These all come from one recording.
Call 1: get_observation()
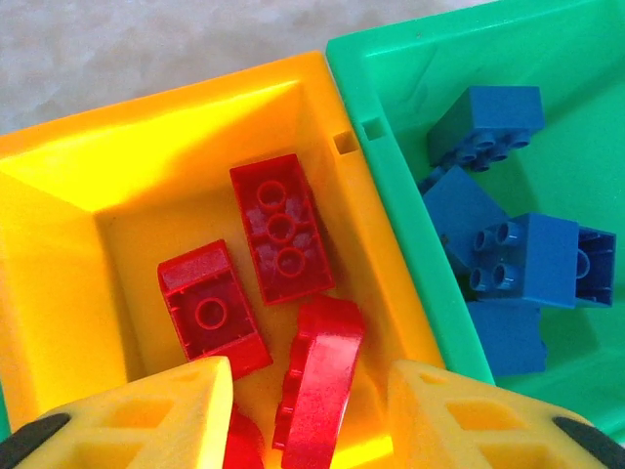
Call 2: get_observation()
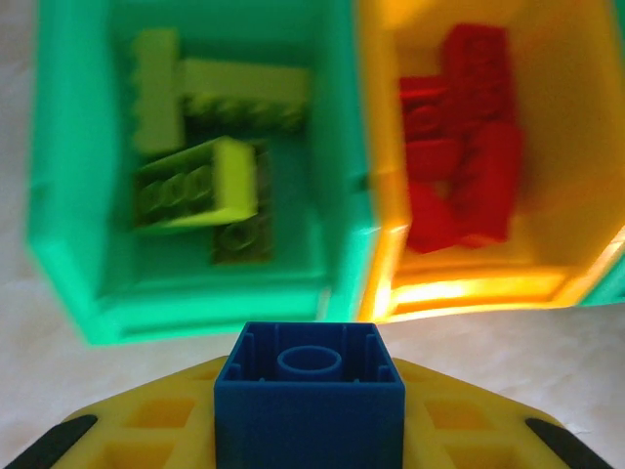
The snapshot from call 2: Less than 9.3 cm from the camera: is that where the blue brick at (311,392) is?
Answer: Yes
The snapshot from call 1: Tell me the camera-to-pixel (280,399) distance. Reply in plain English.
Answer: The range from the camera to pixel (280,399) is 18.0 cm.
